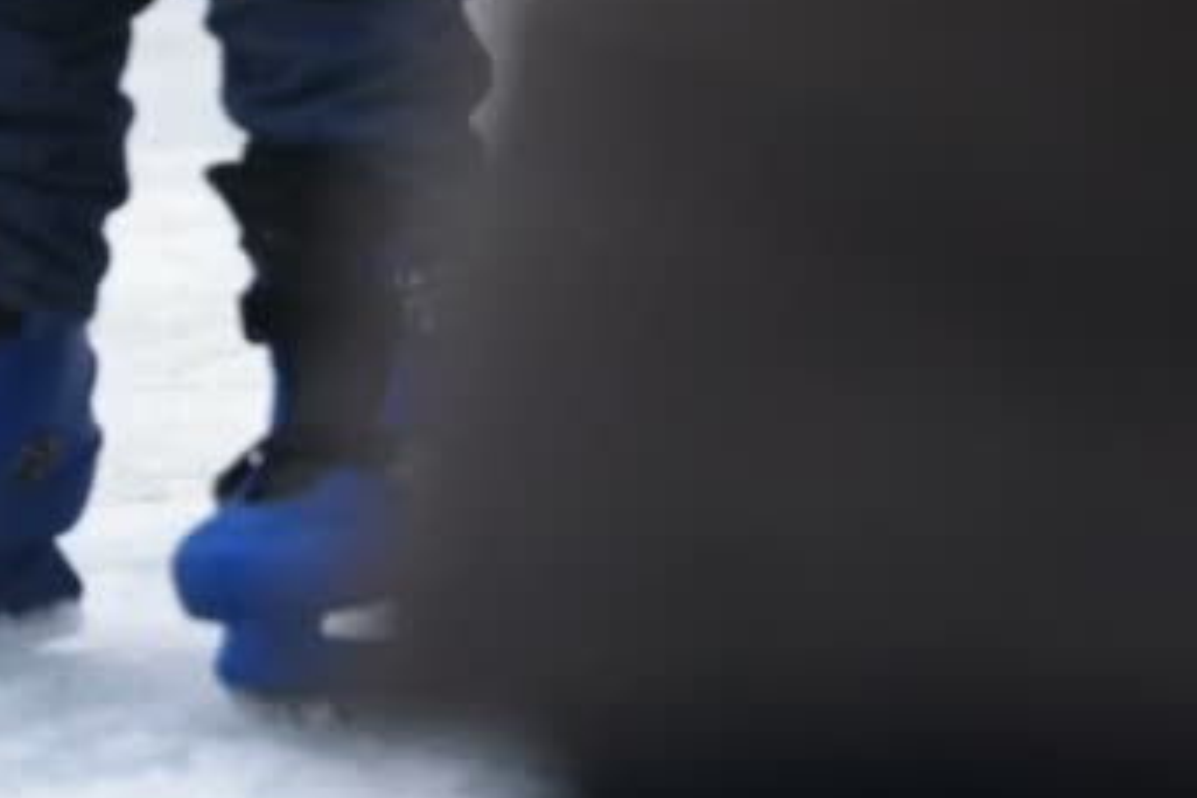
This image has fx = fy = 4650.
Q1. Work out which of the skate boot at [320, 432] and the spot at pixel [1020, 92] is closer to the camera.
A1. The spot at pixel [1020, 92]

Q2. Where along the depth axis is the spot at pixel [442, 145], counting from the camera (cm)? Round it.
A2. Approximately 268 cm

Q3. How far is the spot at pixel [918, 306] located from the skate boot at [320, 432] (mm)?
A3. Approximately 575 mm

